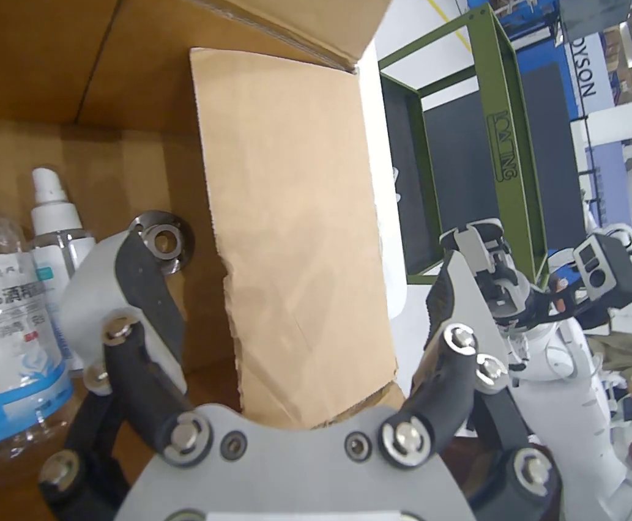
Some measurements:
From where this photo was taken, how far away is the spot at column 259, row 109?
Around 0.174 meters.

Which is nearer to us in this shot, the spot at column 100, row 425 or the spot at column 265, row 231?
The spot at column 100, row 425.

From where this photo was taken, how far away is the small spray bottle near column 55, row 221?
Around 0.174 meters.

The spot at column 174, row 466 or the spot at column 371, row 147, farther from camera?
The spot at column 371, row 147.

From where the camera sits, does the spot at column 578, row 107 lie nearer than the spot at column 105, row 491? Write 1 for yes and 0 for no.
0

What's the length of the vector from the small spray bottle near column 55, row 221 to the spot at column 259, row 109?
Around 0.152 meters.

